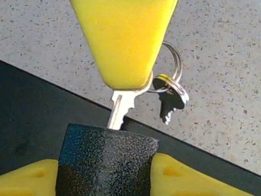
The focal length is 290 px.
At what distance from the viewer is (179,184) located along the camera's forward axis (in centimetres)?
7.6

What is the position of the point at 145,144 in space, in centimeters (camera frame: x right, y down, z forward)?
(0.4, 1.5, 9.4)

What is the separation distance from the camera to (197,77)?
11.97 inches

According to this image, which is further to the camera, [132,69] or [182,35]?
[182,35]

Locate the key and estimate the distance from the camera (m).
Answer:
(120,107), 0.104 m

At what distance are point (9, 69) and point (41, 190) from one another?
0.074 metres

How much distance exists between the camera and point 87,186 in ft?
0.287

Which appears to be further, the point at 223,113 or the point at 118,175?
the point at 223,113

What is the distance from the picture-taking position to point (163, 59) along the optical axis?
12.34 inches

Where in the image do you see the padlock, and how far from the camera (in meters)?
[105, 178], 0.089 meters

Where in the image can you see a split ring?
[175, 59]

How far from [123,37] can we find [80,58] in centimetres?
23.3

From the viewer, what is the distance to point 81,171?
89 millimetres

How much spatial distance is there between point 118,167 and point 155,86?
0.116 ft

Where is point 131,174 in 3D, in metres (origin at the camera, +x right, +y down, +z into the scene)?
(0.000, 0.023, 0.090)

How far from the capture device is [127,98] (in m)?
0.106

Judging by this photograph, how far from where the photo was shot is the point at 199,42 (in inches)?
12.53

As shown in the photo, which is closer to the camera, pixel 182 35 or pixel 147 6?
pixel 147 6

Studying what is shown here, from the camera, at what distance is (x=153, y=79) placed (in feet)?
0.361

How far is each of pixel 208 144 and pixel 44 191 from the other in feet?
0.758
